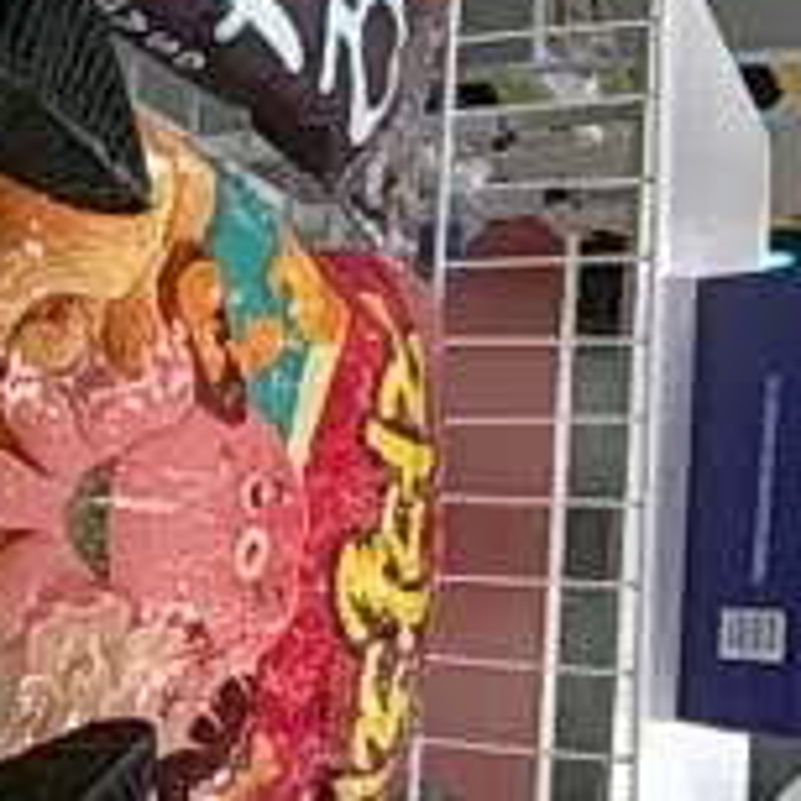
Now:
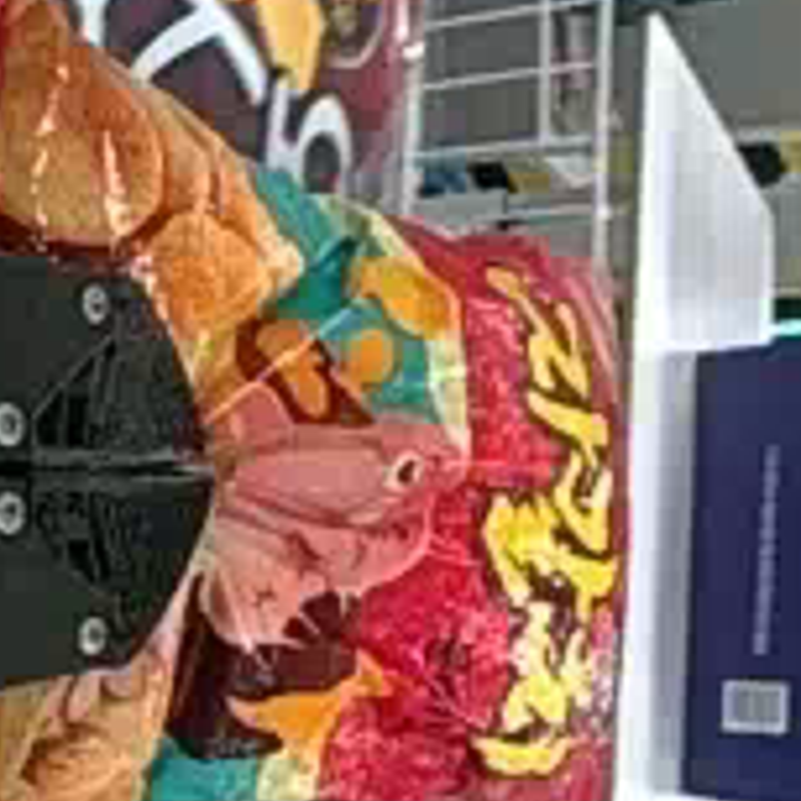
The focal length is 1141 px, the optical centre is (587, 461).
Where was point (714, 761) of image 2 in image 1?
[709, 689]
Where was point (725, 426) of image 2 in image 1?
[724, 354]
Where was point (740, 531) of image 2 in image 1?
[740, 458]
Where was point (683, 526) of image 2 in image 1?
[682, 452]
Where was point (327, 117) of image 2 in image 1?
out of view
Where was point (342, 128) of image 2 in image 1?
out of view
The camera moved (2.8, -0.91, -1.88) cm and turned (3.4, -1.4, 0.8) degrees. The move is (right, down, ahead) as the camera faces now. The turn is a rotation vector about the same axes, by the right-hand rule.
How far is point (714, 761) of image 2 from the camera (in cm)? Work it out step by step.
Match in image 1: (709, 689)
Lens distortion: small
Without the rotation = (709, 689) rotated by (-3.4, 1.4, -0.8) degrees = (743, 759)
Disparity in x = 743 - 714 = 29 px
Pixels from centre = 743 - 587 = 156 px
Depth = (focal length * move right - pixels from centre * move ahead) / disparity = (1141 * 2.8 - 156 * (-1.88)) / 29 = (3194.8 - (-293.28)) / 29 = 3488.08 / 29 = 120.3 cm
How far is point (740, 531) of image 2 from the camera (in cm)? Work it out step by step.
Match in image 1: (740, 458)
Lens distortion: small
Without the rotation = (740, 458) rotated by (-3.4, 1.4, -0.8) degrees = (769, 524)
Disparity in x = 769 - 740 = 29 px
Pixels from centre = 769 - 587 = 182 px
Depth = (focal length * move right - pixels from centre * move ahead) / disparity = (1141 * 2.8 - 182 * (-1.88)) / 29 = (3194.8 - (-342.16)) / 29 = 3536.96 / 29 = 122.0 cm
